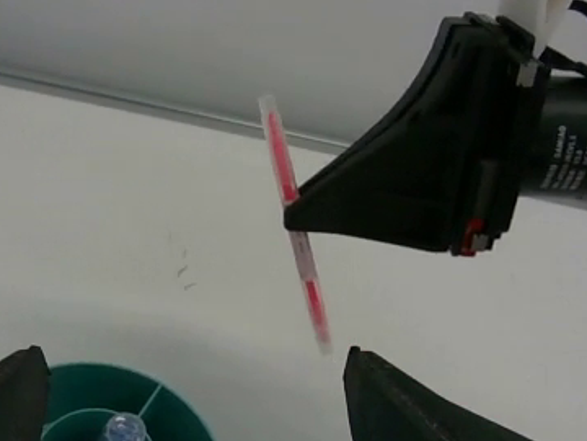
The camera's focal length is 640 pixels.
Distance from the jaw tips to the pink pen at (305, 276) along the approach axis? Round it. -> Around 0.14 meters to go.
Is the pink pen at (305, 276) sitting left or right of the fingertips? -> The answer is right.
